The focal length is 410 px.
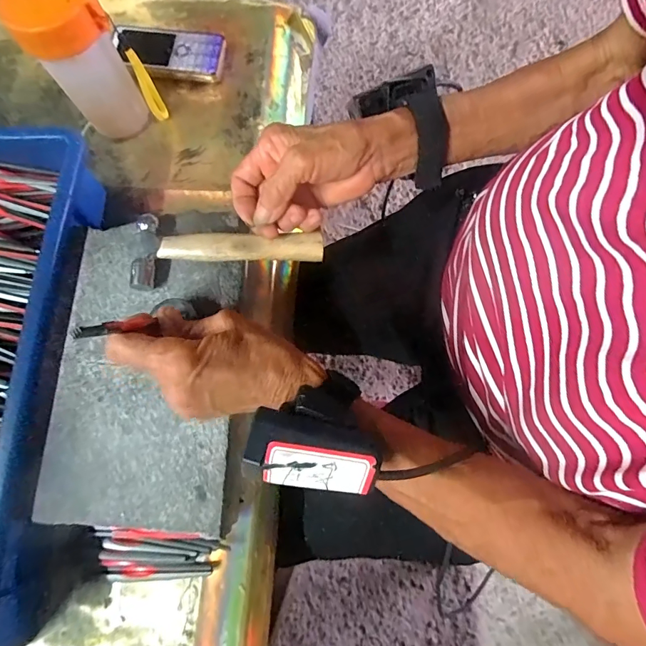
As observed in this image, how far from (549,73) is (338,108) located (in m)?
0.91

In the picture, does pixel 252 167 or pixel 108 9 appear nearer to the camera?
pixel 252 167

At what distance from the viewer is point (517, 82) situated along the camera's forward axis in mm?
290

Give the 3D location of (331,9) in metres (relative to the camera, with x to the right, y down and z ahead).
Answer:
(0.023, -0.896, 1.174)

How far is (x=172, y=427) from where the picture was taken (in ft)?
0.98

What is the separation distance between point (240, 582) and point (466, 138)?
15.09 inches

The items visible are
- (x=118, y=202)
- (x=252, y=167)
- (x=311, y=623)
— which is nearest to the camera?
(x=252, y=167)

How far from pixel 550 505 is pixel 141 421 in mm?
270

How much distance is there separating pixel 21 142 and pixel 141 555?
0.36 metres

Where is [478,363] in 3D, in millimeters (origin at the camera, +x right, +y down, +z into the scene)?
(113, 29, 298)

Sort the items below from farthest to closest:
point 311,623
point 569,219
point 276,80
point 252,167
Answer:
point 311,623, point 276,80, point 252,167, point 569,219

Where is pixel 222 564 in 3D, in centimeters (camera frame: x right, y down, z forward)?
(-8.0, 19.2, 32.7)

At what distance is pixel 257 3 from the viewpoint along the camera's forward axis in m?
0.48

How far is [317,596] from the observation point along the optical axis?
2.572 feet

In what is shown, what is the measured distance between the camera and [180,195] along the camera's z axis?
1.367 feet

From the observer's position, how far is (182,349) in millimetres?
222

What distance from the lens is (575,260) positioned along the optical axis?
215mm

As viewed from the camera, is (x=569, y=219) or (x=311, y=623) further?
(x=311, y=623)

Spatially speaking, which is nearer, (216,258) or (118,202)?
(216,258)

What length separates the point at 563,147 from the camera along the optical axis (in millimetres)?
238

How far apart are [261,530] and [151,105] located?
42.3cm

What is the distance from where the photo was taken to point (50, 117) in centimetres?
43.8

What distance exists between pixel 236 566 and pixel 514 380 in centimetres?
26.0
